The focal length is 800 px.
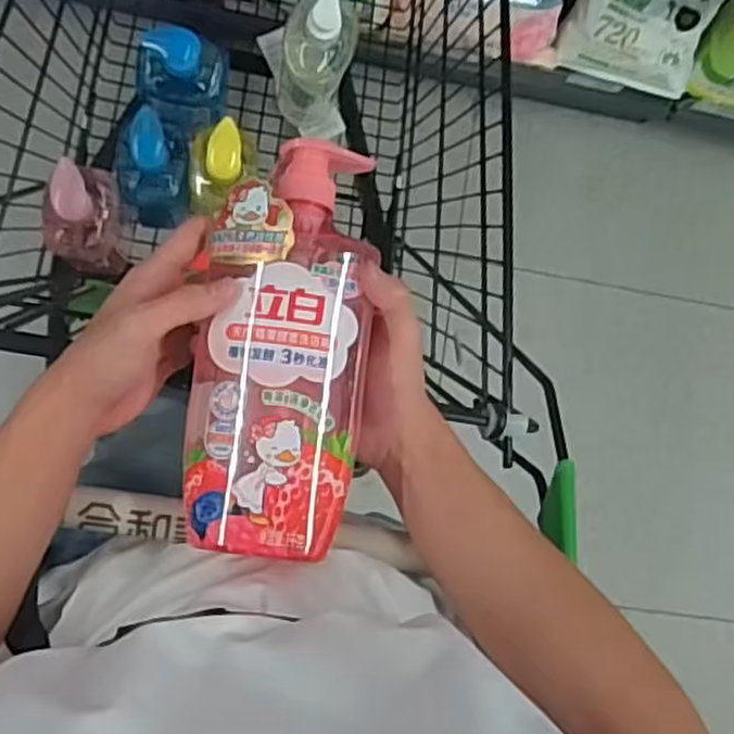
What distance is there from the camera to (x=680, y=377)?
162.4 cm

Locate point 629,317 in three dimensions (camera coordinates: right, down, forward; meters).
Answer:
(0.505, -0.093, 1.570)

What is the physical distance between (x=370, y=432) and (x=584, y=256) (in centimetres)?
142.3

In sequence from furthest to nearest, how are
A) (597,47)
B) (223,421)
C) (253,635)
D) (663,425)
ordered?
(663,425), (597,47), (223,421), (253,635)

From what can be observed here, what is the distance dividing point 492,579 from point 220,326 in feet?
0.675

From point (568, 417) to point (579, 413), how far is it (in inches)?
0.96

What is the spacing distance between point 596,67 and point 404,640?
1.311 meters

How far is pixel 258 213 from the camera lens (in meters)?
0.448

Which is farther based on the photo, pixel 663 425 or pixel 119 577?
pixel 663 425

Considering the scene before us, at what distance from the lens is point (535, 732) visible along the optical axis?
0.296 m

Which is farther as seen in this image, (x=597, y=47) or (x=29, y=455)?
(x=597, y=47)

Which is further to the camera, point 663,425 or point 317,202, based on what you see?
point 663,425

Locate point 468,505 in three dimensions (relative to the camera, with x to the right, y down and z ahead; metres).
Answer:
(0.059, 0.081, 0.463)

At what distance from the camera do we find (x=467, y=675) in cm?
32.9

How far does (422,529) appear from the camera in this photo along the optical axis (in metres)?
0.475

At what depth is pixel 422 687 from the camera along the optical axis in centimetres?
32.0

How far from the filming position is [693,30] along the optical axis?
1.389 meters

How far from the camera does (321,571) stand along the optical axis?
453 mm

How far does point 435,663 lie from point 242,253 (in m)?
0.240

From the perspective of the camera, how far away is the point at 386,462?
1.605 feet

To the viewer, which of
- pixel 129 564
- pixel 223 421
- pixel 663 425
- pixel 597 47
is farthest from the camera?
pixel 663 425

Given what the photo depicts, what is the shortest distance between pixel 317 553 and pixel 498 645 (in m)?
0.116

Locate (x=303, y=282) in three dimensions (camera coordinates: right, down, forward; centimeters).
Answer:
(-3.5, -4.5, 43.4)
